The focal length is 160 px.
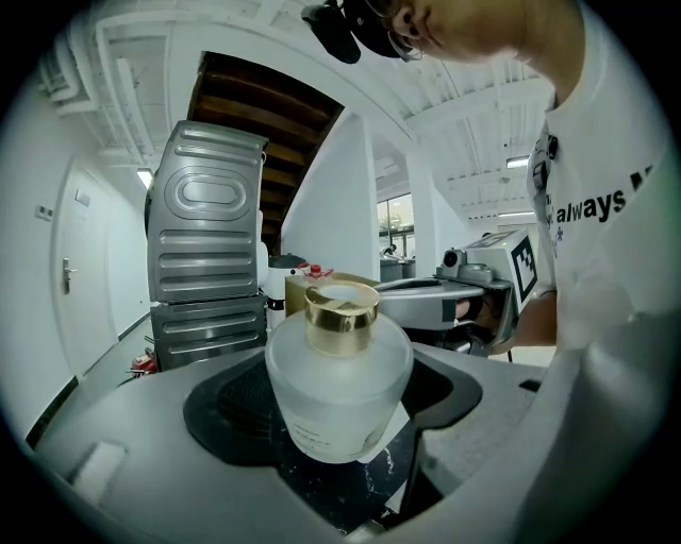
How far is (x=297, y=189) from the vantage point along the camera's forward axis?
1.684 metres

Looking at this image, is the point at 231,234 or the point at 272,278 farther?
the point at 272,278

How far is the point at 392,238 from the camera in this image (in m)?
6.711

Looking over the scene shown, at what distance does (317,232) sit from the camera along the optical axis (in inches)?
64.70

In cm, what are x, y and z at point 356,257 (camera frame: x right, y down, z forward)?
(13.7, -11.0, 126.7)

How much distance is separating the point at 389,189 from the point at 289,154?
5301mm

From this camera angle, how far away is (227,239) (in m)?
0.594

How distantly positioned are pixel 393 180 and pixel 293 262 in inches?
203.75

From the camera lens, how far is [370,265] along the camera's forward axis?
3.841ft

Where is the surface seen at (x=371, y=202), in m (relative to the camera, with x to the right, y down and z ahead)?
(0.243, -0.525, 1.149)

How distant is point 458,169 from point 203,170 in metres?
3.184

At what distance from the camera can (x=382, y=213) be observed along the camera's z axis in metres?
6.972

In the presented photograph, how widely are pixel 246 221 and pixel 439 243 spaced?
178.0cm

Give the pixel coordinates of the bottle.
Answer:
(338, 388)

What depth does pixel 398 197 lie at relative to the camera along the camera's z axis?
6292 mm

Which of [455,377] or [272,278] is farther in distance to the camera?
[272,278]

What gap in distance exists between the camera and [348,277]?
1292 mm

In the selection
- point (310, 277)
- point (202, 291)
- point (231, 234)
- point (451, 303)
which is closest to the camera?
point (451, 303)
